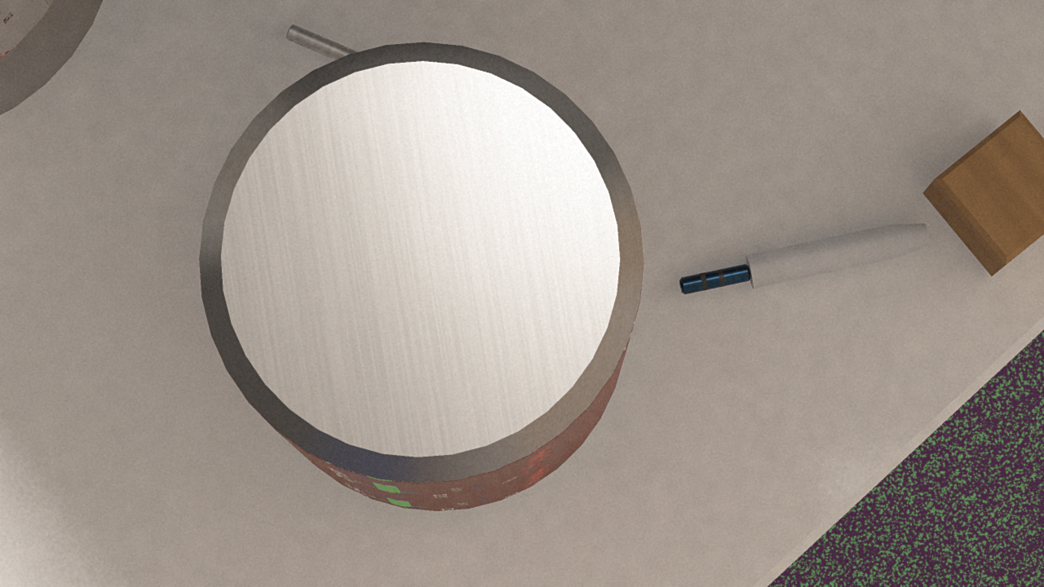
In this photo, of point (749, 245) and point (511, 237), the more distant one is point (749, 245).
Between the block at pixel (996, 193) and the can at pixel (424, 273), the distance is 14.1 cm.
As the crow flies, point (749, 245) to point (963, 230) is 4.3 cm.
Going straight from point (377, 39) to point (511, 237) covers 12.6 cm.
